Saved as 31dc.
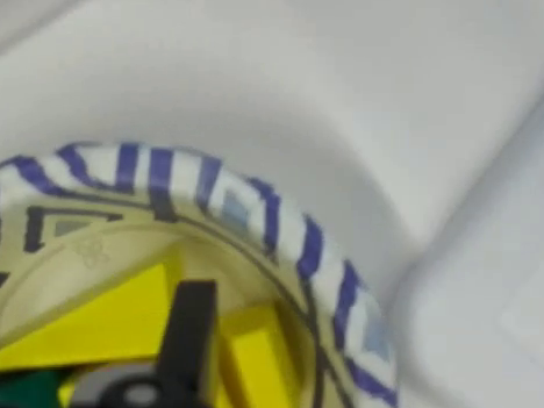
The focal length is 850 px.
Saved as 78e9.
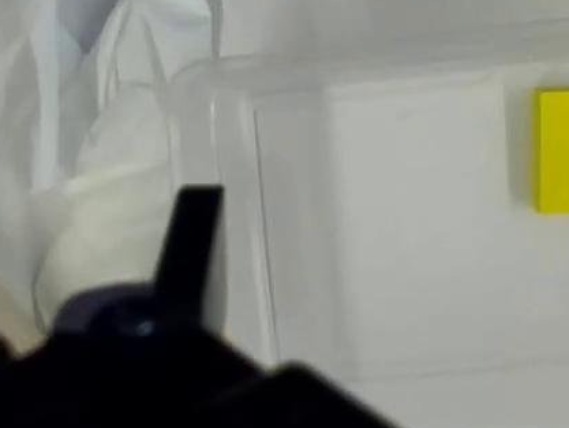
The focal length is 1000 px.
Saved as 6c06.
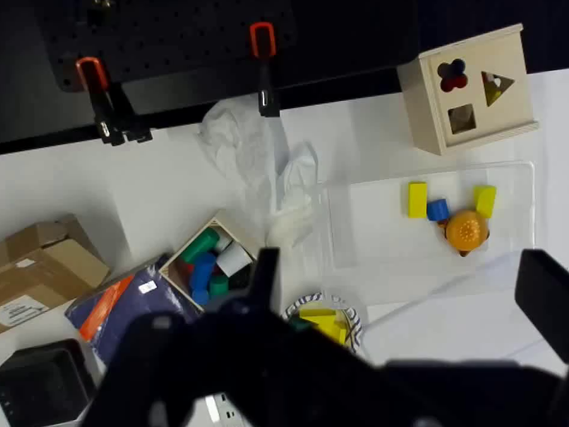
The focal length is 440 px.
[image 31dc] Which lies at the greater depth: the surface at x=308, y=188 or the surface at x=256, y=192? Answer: The surface at x=308, y=188
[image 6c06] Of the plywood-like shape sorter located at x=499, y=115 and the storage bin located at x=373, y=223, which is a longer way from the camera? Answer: The storage bin
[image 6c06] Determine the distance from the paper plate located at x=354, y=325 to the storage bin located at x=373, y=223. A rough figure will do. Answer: 19 cm
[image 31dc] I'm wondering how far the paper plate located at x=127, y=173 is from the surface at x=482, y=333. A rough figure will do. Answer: 12 cm
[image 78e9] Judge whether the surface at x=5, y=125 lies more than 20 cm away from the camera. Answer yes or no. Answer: Yes
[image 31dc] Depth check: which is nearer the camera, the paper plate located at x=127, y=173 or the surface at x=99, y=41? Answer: The paper plate located at x=127, y=173
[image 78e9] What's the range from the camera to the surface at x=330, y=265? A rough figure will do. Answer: 51 cm
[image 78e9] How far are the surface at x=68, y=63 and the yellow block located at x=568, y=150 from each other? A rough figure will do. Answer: 24 cm
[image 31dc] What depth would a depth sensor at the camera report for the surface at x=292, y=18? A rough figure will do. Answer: 24 cm
